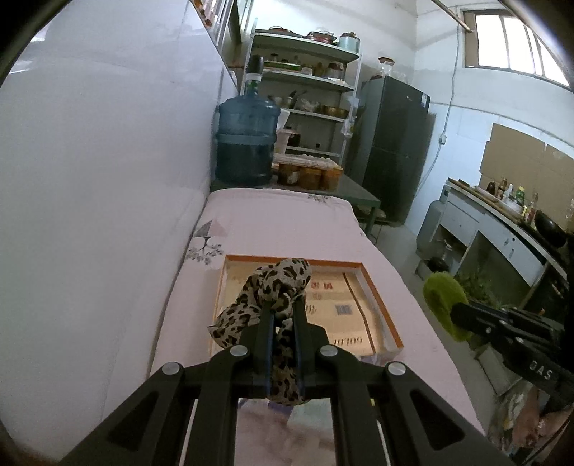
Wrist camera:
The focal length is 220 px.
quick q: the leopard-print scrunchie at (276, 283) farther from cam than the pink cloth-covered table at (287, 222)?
No
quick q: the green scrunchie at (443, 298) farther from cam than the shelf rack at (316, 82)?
No
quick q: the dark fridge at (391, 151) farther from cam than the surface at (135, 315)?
Yes
